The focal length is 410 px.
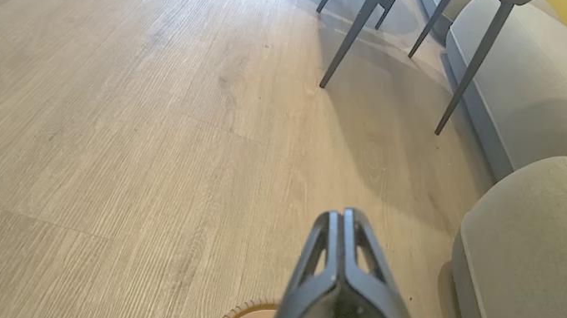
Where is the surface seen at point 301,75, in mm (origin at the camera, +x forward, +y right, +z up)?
(1138, 50, 233)

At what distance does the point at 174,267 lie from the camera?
0.616 metres

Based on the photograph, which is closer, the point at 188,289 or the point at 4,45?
the point at 188,289

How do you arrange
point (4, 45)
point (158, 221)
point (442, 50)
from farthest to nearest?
point (442, 50) > point (4, 45) > point (158, 221)

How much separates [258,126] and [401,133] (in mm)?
436

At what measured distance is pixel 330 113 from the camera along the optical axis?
1054mm

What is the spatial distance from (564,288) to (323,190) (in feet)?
1.555

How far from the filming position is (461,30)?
159.9cm

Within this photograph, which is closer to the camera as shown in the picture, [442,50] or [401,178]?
[401,178]

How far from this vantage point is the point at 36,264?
1.827 ft

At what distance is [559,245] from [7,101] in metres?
0.881

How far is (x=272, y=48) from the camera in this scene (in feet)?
3.850

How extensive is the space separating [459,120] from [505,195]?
0.750 metres

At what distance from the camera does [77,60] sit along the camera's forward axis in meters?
0.858

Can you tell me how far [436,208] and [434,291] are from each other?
250 mm

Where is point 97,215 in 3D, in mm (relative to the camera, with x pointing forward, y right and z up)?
(637, -267, -82)

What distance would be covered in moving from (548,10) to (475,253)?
5.365 feet

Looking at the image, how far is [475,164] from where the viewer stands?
3.816 ft

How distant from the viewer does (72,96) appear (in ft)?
2.577

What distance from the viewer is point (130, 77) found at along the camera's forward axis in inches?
34.50

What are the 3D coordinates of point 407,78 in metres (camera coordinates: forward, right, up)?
(1.399, 0.435, 0.288)

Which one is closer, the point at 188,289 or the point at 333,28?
the point at 188,289

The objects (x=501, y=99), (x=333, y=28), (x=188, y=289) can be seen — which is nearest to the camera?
(x=188, y=289)
